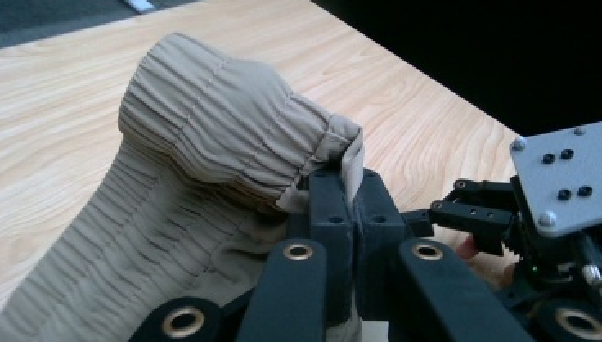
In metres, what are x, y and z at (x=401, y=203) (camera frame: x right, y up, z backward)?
(0.083, -0.027, -0.292)

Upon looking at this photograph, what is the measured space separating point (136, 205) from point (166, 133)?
3.9cm

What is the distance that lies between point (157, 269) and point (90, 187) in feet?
0.46

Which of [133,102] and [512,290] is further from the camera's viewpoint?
[512,290]

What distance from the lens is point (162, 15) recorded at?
1.260ft

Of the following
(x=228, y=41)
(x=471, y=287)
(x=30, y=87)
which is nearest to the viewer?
(x=471, y=287)

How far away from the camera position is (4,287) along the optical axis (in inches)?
7.37

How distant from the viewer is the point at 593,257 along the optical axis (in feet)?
0.47

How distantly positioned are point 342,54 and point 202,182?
0.34 metres

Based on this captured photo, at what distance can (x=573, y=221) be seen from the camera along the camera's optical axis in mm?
139

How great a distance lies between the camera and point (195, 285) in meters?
0.13

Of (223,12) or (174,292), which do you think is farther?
(223,12)

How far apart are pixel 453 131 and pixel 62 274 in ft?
1.19

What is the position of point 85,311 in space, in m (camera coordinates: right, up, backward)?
(-0.073, -0.048, -0.120)

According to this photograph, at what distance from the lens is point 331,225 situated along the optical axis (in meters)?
0.08

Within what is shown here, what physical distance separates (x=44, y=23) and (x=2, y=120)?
1438mm

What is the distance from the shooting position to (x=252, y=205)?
0.13 m

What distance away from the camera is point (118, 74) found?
1.015 feet

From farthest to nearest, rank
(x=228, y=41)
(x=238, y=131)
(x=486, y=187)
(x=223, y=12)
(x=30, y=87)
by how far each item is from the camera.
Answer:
(x=223, y=12)
(x=228, y=41)
(x=30, y=87)
(x=486, y=187)
(x=238, y=131)

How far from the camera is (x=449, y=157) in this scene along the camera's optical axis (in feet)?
1.14

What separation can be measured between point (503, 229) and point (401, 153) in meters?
0.14

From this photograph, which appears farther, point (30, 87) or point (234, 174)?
point (30, 87)

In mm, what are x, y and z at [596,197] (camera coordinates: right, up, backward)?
(119, -11, -140)
